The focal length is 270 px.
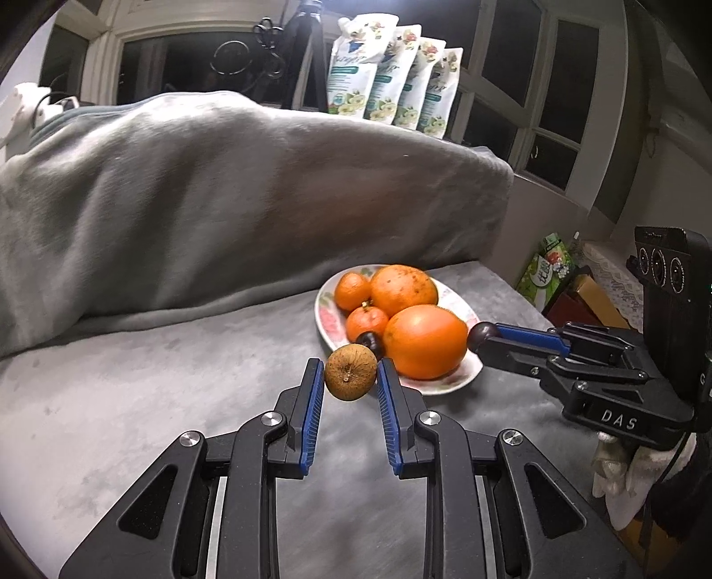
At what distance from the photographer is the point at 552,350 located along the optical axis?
12.3 cm

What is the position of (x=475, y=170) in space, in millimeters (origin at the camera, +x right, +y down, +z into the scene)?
(183, -182, 339)

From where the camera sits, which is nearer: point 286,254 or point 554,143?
point 286,254

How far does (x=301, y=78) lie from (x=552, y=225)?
75.4cm

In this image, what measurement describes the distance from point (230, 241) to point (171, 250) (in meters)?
0.060

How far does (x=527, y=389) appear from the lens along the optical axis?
0.794ft

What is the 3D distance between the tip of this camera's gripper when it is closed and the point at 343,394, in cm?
1.5

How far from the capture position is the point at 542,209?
0.541 meters

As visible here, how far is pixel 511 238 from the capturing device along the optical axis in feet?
1.773

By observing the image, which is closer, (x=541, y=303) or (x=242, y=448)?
(x=242, y=448)

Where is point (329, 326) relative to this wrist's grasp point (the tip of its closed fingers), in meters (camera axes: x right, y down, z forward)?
(-0.018, -0.007, 0.113)

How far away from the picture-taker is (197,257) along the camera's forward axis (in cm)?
22.5

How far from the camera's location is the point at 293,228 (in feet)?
0.849

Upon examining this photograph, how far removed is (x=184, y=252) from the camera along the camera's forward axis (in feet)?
0.717

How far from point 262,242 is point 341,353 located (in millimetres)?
167

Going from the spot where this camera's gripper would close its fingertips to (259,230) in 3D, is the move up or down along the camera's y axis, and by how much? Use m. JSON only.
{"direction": "up", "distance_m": 0.094}

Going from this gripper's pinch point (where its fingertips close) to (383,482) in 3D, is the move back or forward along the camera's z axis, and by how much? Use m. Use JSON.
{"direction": "forward", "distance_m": 0.030}

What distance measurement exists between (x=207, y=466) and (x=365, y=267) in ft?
0.915

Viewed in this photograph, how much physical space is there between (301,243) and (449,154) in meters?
0.219

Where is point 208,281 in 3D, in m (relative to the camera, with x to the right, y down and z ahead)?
(-0.142, -0.014, 0.248)

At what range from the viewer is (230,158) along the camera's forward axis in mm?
189

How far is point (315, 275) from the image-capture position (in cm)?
32.2

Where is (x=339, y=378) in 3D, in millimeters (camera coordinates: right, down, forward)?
(-5, 37, 119)

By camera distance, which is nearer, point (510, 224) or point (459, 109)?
point (510, 224)

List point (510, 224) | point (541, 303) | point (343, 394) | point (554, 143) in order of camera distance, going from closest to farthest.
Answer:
point (343, 394) < point (510, 224) < point (541, 303) < point (554, 143)

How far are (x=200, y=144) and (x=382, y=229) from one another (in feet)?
0.747

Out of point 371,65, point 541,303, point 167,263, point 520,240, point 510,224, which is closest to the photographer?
point 167,263
